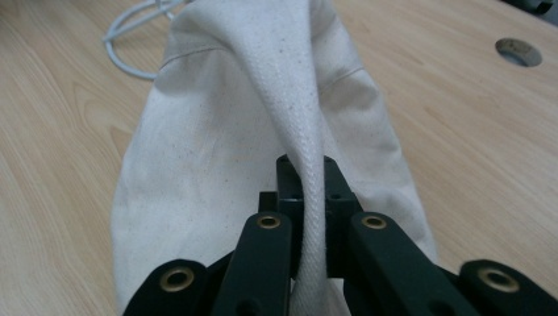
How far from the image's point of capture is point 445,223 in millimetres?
212

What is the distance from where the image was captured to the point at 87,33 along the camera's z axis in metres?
0.305

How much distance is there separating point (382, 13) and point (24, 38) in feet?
1.308

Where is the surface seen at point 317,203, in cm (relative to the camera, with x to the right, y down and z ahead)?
(1.2, 1.3, 8.3)

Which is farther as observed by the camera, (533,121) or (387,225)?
(533,121)

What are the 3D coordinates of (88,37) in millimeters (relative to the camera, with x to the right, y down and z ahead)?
(-202, -129, 302)

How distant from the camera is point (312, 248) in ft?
0.266

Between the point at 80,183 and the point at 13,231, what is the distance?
0.161 feet

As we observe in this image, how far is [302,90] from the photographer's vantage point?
9.3cm

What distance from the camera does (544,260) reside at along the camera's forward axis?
0.201m

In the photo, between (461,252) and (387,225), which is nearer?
(387,225)

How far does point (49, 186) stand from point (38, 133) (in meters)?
0.056

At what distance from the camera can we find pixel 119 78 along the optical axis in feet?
0.897

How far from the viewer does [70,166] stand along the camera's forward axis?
224 millimetres

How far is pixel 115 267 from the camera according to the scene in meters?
0.179

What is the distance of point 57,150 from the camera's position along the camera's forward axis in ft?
0.756

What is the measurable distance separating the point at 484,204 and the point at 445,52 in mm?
181

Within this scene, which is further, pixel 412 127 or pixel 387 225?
pixel 412 127

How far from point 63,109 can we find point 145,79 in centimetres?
7.4

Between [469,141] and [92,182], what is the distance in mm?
315

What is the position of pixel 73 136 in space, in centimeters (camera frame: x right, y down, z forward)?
(-17.2, -1.9, 23.8)

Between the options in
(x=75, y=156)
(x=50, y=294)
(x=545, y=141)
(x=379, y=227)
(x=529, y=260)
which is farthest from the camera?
(x=545, y=141)

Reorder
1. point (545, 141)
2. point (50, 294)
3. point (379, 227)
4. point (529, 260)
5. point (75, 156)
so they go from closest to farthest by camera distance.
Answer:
point (379, 227) → point (50, 294) → point (529, 260) → point (75, 156) → point (545, 141)
